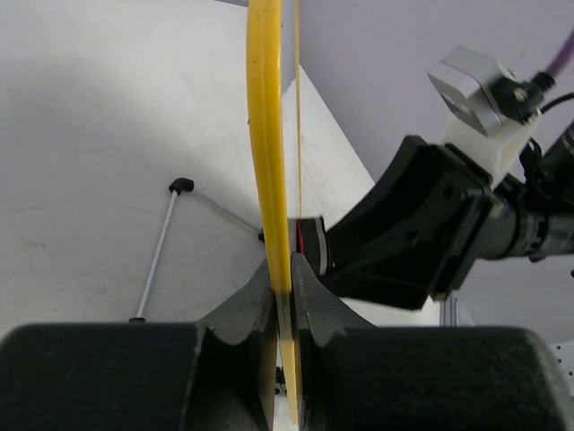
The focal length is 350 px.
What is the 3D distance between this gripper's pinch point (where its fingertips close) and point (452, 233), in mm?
121

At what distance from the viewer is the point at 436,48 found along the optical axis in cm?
65.8

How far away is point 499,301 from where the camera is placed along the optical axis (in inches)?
32.19

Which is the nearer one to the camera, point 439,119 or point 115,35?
point 115,35

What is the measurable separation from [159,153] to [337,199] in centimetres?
32.3

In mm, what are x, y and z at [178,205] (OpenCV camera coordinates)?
(-96, -14, 308)

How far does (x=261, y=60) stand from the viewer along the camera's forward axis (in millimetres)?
68

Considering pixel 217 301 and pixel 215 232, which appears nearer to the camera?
pixel 217 301

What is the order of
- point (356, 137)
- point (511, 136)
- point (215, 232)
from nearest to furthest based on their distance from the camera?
1. point (511, 136)
2. point (215, 232)
3. point (356, 137)

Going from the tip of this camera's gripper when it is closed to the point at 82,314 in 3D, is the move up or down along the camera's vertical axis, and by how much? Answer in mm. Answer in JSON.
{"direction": "down", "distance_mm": 40}

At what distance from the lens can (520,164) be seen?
0.874 feet

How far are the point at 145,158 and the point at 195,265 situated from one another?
0.333 ft

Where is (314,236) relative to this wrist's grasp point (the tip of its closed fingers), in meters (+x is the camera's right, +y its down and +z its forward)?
(0.018, -0.007, 0.084)

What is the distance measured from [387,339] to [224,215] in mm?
324

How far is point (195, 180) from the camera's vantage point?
33.8 cm

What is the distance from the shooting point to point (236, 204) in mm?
370

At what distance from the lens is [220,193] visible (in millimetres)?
357

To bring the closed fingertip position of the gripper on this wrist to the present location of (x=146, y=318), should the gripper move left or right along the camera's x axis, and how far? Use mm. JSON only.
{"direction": "left", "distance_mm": 97}

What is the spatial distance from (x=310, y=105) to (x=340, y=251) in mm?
479

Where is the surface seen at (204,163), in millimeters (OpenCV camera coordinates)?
(-85, -58, 358)

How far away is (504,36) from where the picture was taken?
2.012 ft

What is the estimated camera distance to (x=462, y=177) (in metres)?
0.206

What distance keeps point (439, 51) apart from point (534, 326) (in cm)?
65.0

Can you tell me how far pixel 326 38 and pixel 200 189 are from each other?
21.31 inches

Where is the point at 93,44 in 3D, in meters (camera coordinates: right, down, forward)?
(-0.173, -0.157, 0.309)

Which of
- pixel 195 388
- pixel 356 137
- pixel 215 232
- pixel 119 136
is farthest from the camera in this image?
pixel 356 137
